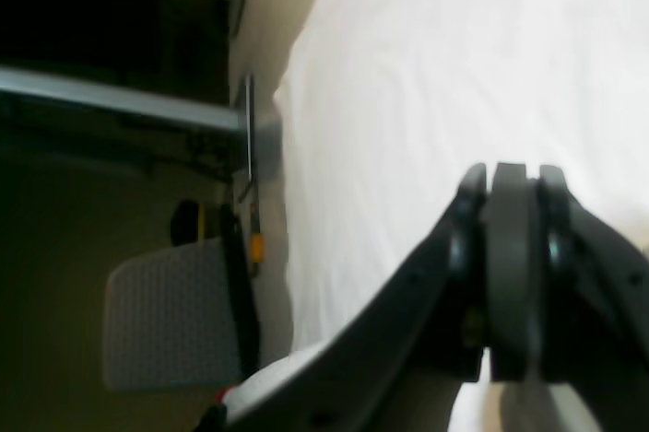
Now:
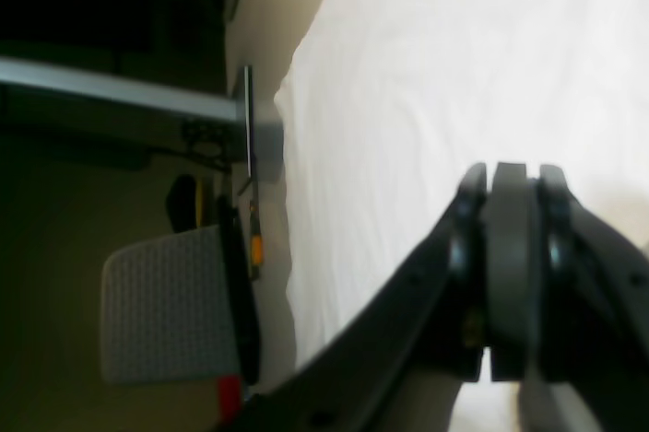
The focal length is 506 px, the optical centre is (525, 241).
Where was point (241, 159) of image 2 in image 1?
[241, 166]
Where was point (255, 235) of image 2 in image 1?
[255, 234]
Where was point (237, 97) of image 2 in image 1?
[239, 107]
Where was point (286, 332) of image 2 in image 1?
[283, 319]
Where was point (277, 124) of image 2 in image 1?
[276, 123]
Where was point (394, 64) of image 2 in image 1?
[379, 39]
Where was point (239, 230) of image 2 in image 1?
[240, 236]
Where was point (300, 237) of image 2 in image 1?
[297, 222]
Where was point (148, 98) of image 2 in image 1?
[154, 108]
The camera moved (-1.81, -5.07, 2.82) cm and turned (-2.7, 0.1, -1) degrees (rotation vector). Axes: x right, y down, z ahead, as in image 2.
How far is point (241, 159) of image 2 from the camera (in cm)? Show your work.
In image 1: (241, 166)
Lens distortion: small
Without the rotation = (241, 166) rotated by (2.7, -0.1, 1) degrees = (239, 136)
Disparity in y = 136 - 159 = -23 px
Pixels from centre = 136 - 241 = -105 px
Depth = (focal length * move down - pixels from centre * move ahead) / disparity = (506 * (-5.07) - (-105) * 2.82) / (-23) = (-2565.42 - (-296.1)) / (-23) = -2269.32 / (-23) = 98.7 cm
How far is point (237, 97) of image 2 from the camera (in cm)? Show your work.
In image 1: (239, 107)
Lens distortion: small
Without the rotation = (239, 107) rotated by (2.7, -0.1, 1) degrees = (236, 76)
Disparity in y = 76 - 97 = -21 px
Pixels from centre = 76 - 241 = -165 px
Depth = (focal length * move down - pixels from centre * move ahead) / disparity = (506 * (-5.07) - (-165) * 2.82) / (-21) = (-2565.42 - (-465.3)) / (-21) = -2100.12 / (-21) = 100.0 cm
